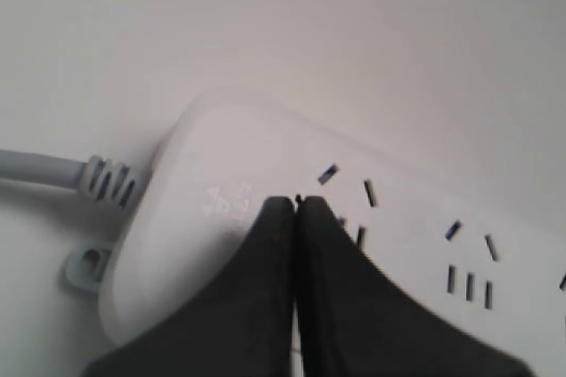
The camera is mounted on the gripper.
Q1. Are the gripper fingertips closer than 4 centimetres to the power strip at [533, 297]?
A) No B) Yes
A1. A)

